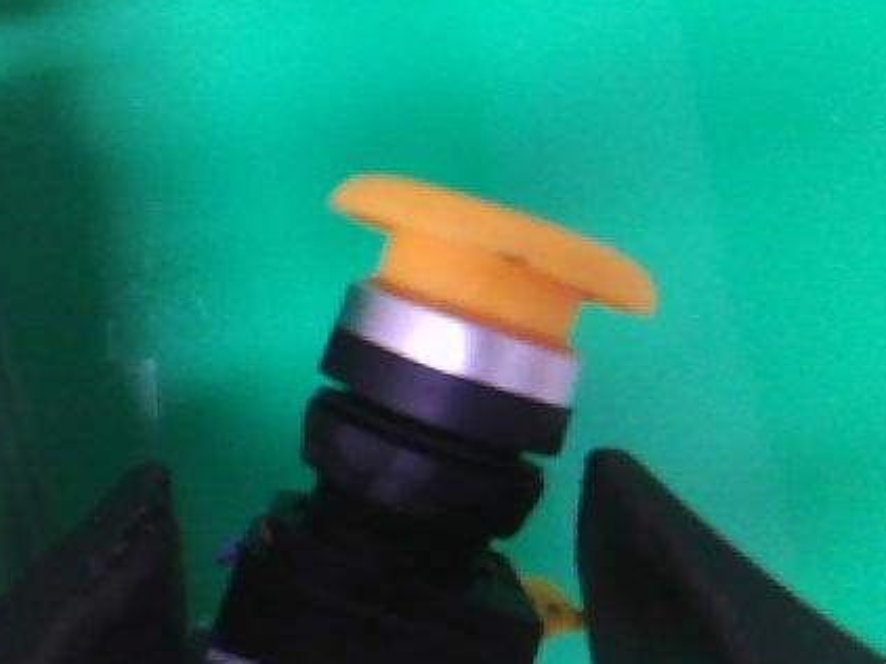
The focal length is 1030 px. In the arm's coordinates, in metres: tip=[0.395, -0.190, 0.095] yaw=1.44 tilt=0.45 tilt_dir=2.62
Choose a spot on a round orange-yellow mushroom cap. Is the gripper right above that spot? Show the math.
Round orange-yellow mushroom cap: pixel (490, 267)
Spot straight below the gripper: (399, 541)
Error right in the picture: about 0.008 m
Error up in the picture: about 0.030 m
Picture right, in the arm's axes = (cos(yaw), sin(yaw)) = (cos(1.44), sin(1.44)) = (0.130, 0.991)
Picture up, in the arm's axes = (-sin(yaw), cos(yaw)) = (-0.991, 0.130)
Move = error right * picture right + error up * picture up = 0.008 * (0.130, 0.991) + 0.030 * (-0.991, 0.130) = (-0.029, 0.012) m
Goal = tip + move = (0.395, -0.190) + (-0.029, 0.012) = (0.366, -0.178) m
Distance to move = sqrt((-0.029)^2 + 0.012^2) = 0.031 m
Lined up (within 0.02 m)? 0.031 >= 0.02, so no
